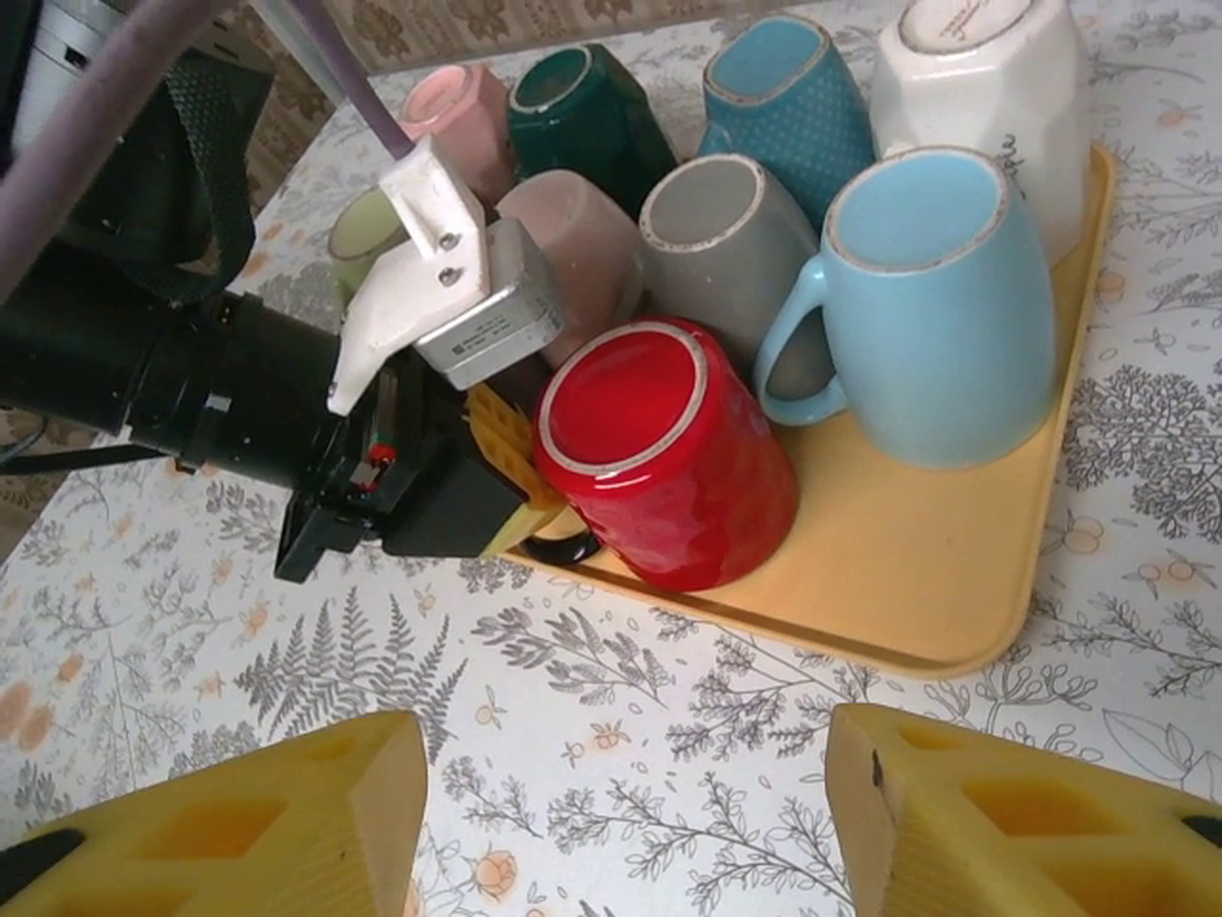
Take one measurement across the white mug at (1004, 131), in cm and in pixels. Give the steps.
True size ≈ 7.9 cm
Edges: (873, 131), (1087, 131)
Size in pixels = 1087 - 873 = 214 px
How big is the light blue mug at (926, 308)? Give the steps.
True size ≈ 11.6 cm
Edges: (882, 449), (975, 154)
Size in pixels = √((975 - 882)² + (449 - 154)²) = 309 px
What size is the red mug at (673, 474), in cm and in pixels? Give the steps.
True size ≈ 11.4 cm
Edges: (586, 344), (741, 576)
Size in pixels = √((741 - 586)² + (576 - 344)²) = 279 px
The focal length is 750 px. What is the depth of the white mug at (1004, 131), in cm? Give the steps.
Distance from the camera = focal length × true size / size in pixels = 750 × 7.9 / 214 = 27.7 cm
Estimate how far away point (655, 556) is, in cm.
29.8
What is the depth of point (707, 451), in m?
0.261
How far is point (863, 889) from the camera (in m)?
0.082
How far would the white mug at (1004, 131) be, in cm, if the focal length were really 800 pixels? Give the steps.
Distance from the camera = focal length × true size / size in pixels = 800 × 7.9 / 214 = 29.5 cm
